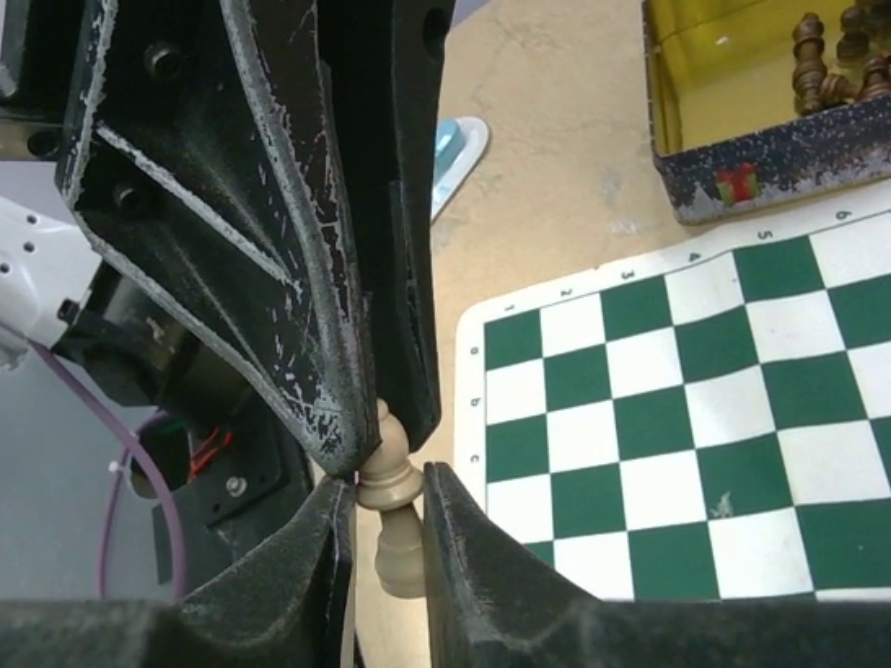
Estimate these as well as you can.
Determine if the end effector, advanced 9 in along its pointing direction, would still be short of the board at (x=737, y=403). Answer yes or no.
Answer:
No.
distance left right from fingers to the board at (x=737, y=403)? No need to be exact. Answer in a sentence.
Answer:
To be in line with the board at (x=737, y=403), the fingertips should slide 17 cm right.
